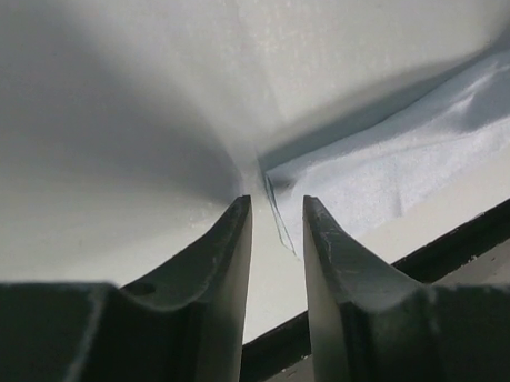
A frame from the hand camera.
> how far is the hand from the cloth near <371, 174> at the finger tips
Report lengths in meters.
Around 0.049 m to the cloth near <371, 174>.
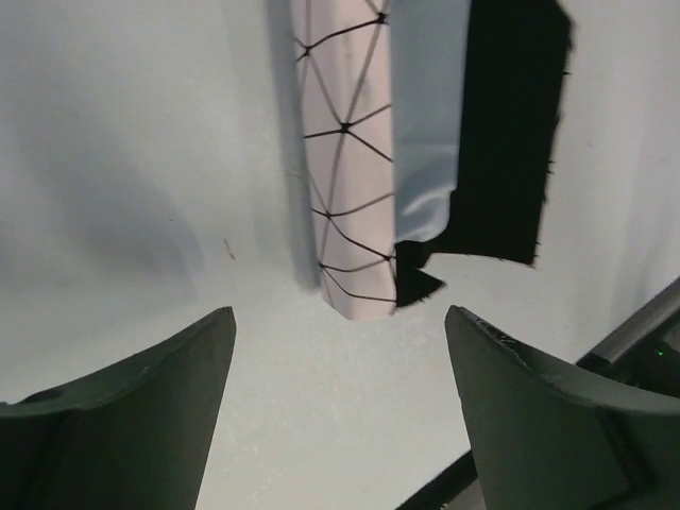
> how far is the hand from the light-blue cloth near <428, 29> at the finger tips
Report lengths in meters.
Around 0.122 m to the light-blue cloth near <428, 29>.
